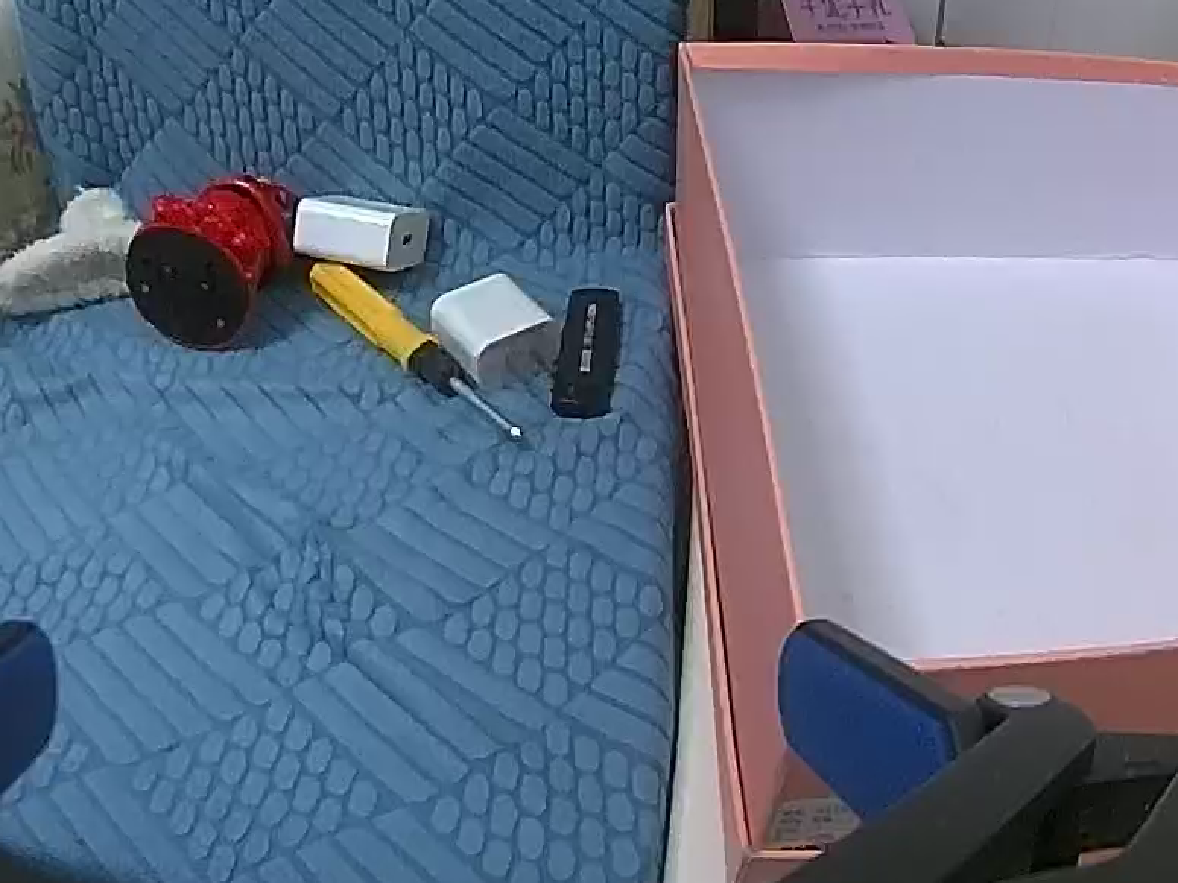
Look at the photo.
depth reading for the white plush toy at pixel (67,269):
56 centimetres
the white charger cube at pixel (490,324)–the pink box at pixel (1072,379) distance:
27 centimetres
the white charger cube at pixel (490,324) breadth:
4 centimetres
